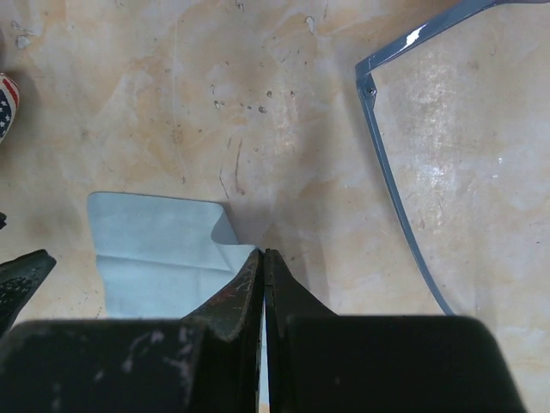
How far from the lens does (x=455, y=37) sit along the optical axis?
0.126 metres

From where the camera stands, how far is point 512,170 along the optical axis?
5.45 inches

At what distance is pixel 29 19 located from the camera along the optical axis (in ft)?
0.512

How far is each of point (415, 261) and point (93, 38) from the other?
18.4cm

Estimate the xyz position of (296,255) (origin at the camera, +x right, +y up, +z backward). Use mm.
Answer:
(11, -24, -174)

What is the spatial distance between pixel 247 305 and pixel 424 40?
0.388 ft

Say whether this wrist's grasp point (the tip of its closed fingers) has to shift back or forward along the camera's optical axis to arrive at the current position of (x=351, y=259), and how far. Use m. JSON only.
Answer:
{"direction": "forward", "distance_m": 0.020}

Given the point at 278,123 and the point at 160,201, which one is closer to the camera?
the point at 278,123

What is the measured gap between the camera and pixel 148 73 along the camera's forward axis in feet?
0.507

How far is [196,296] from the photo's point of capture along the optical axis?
19.8cm

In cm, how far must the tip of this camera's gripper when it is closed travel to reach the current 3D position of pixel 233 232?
3.4

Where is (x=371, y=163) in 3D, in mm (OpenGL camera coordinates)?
(43, 21, -149)

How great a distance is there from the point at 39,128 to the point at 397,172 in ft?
0.601

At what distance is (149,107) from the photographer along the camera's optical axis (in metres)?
0.161

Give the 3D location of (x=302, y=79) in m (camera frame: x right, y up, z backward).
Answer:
(0.012, 0.055, -0.142)

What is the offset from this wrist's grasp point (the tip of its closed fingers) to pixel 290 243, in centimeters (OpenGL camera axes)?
(1.2, 0.3, -2.3)

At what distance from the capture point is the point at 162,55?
0.150 m

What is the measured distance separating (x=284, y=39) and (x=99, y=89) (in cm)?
9.3

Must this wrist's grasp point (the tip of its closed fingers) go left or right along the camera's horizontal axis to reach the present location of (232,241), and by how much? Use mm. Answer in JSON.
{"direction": "left", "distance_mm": 19}

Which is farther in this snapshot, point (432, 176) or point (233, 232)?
point (233, 232)

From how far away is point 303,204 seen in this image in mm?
163

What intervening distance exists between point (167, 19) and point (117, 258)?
133 mm

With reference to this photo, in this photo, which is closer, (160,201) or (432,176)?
(432,176)

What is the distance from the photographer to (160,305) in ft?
0.679

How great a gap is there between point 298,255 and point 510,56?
121 mm
